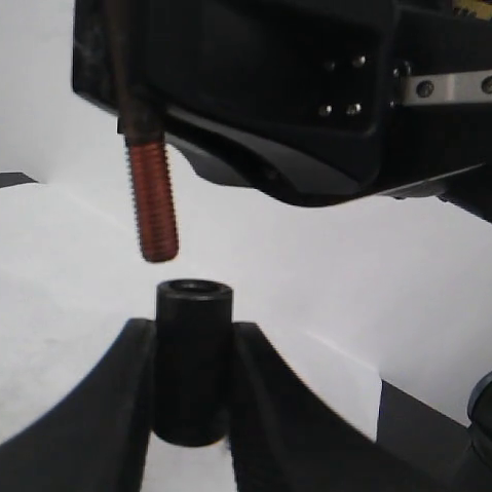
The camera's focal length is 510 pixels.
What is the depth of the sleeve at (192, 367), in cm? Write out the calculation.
True size ≈ 3.5 cm
Edges: (191, 446), (195, 280)
Size in the image = √((195 - 191)² + (446 - 280)²) = 166 px
Depth = focal length × true size / size in the image = 510 × 3.5 / 166 = 10.8 cm
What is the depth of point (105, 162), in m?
0.81
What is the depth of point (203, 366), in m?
0.11
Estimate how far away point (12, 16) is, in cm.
80.8
